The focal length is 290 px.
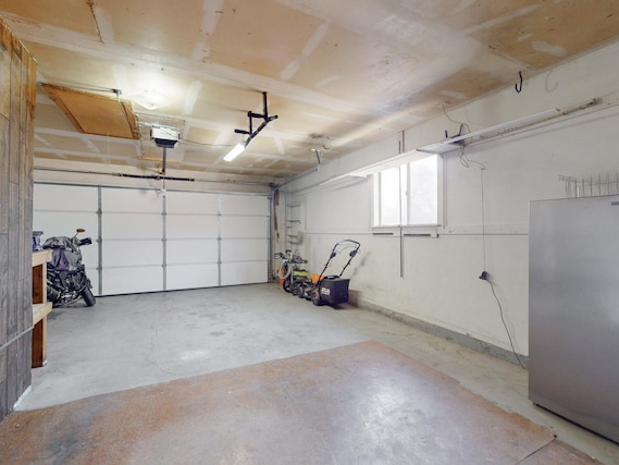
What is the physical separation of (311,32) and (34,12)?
184 centimetres

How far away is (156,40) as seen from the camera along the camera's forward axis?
2.19 m

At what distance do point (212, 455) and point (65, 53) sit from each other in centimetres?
315

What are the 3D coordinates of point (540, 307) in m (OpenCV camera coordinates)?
(1.68, 0.55, 2.23)

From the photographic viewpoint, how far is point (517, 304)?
9.75ft

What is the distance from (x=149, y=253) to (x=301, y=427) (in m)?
5.90

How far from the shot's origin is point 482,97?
3.23 meters

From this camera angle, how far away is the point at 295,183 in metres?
7.48

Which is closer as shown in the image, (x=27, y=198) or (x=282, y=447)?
(x=282, y=447)

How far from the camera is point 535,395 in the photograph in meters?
2.24

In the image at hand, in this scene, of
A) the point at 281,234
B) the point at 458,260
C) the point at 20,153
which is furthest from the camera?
the point at 281,234

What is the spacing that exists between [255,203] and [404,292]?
471 centimetres

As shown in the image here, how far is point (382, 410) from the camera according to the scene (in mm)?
2158

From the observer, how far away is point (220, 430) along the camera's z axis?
1892 millimetres

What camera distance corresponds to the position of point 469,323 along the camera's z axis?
341 cm

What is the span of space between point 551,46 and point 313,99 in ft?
6.64

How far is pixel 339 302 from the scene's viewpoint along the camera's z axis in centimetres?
508

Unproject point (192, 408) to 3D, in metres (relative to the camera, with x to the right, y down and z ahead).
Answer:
(-0.87, 1.29, 2.12)

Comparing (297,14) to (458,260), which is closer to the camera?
(297,14)

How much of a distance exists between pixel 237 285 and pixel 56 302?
3594 millimetres

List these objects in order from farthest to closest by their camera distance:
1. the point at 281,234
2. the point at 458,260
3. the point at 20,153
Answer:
the point at 281,234 → the point at 458,260 → the point at 20,153

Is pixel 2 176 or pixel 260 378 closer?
pixel 2 176

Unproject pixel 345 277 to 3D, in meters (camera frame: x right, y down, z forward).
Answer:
(0.67, 0.85, 5.63)
